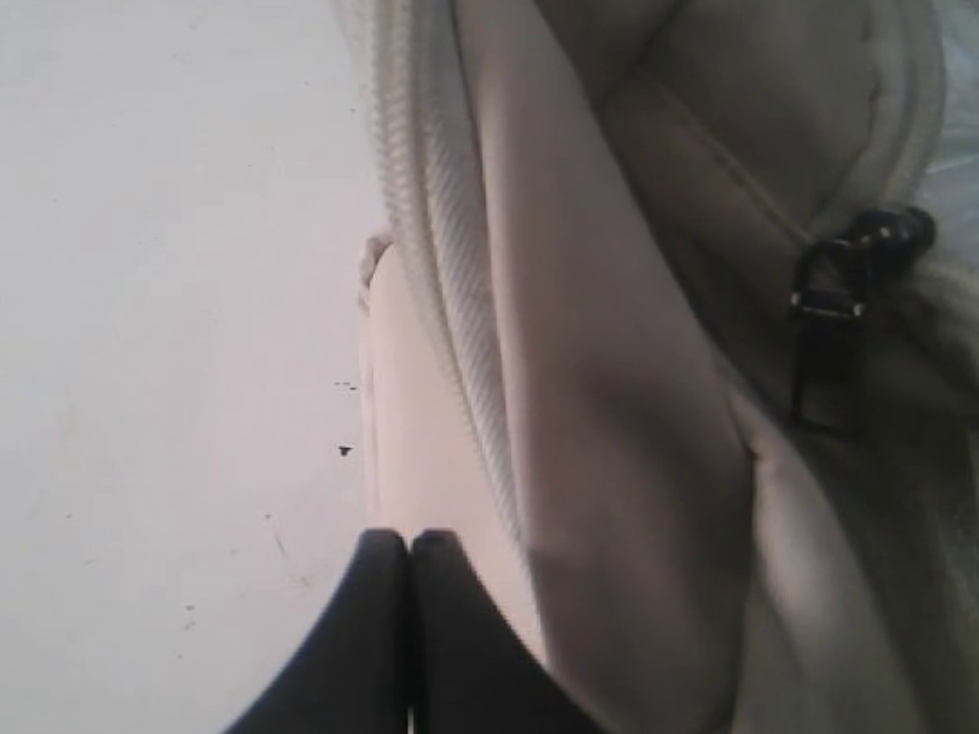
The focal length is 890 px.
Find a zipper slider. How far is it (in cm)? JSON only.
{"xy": [840, 274], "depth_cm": 12.2}
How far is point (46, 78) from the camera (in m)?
0.57
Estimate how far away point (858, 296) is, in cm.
12.2
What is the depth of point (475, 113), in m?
0.10
